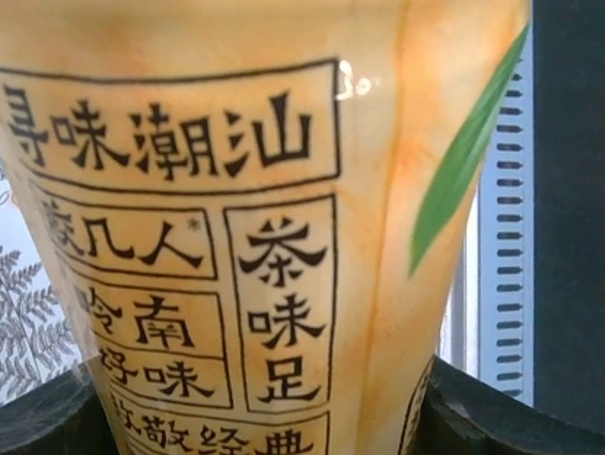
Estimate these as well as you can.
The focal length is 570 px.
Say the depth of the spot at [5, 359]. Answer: It's roughly 27.0cm from the lens.
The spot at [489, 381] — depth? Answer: About 35.7cm.
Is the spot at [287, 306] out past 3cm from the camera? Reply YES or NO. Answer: YES.
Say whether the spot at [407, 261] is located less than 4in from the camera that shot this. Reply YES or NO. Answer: YES.
